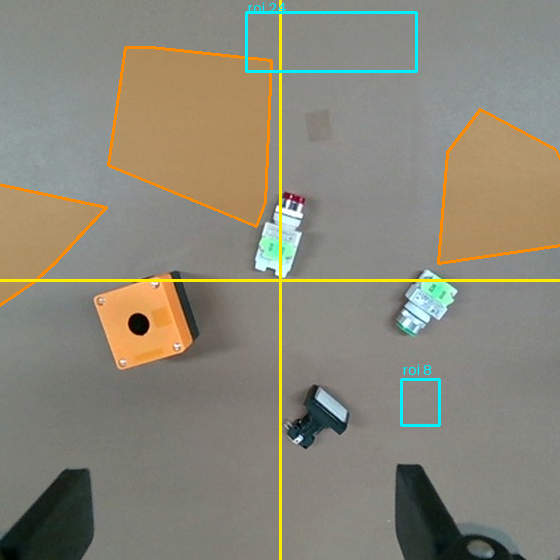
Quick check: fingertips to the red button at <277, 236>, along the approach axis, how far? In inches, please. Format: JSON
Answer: {"estimate_in": 13.9}
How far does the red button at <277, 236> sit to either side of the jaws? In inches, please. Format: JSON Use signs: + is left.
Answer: {"left_in": -0.3}
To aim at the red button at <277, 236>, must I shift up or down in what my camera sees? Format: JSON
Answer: {"estimate": "up"}
